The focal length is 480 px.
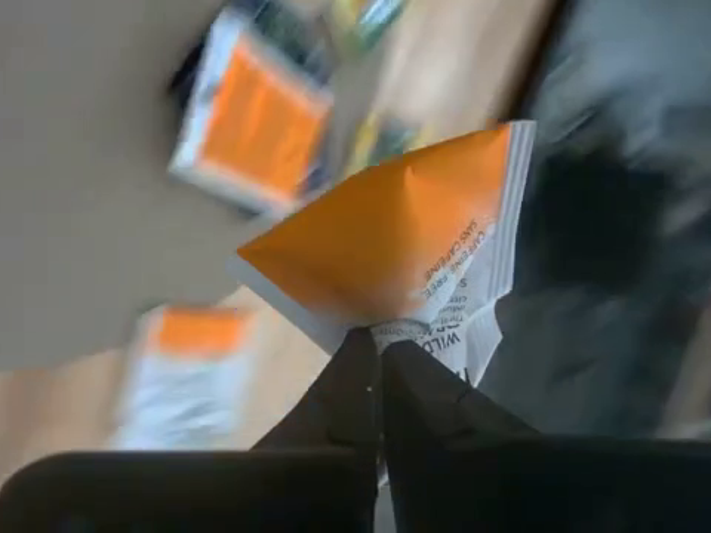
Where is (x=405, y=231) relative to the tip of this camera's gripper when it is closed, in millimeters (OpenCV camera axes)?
(6, -26, -9)

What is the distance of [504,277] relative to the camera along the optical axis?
4.72 inches

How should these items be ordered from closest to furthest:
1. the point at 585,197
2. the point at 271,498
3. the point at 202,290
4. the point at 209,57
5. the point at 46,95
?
the point at 271,498 < the point at 46,95 < the point at 209,57 < the point at 202,290 < the point at 585,197

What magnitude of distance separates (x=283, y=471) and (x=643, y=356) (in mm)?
2537

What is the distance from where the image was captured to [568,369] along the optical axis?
91.24 inches

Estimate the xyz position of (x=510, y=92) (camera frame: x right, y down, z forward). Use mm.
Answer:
(132, -149, 418)

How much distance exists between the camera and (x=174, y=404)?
0.822 feet

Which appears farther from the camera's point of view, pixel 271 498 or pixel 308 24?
pixel 308 24

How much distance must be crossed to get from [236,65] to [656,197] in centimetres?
243.2

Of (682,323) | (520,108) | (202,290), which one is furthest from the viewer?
(682,323)

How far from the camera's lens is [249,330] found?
0.277 m

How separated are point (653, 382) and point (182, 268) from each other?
2.427m

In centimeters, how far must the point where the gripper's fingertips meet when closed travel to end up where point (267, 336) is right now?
18.9

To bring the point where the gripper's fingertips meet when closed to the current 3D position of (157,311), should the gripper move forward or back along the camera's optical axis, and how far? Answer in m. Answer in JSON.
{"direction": "forward", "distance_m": 0.119}

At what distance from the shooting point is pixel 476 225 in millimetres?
111

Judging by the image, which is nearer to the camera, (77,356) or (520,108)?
(77,356)

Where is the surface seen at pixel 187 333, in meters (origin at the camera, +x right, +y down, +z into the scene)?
(-0.088, 0.035, 0.244)

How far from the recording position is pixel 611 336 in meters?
2.211

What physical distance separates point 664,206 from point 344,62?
2382 millimetres

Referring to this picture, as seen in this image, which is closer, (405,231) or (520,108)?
(405,231)

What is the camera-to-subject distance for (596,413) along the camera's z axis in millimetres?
2267

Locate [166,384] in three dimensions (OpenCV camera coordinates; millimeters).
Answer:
(-99, 62, 244)

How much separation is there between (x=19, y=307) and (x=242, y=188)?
106mm

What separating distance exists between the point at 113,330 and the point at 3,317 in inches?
1.77

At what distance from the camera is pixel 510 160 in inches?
4.39

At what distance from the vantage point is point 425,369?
0.275 feet

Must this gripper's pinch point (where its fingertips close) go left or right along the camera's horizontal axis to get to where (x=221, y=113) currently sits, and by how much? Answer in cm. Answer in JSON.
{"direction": "left", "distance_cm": 6.2}
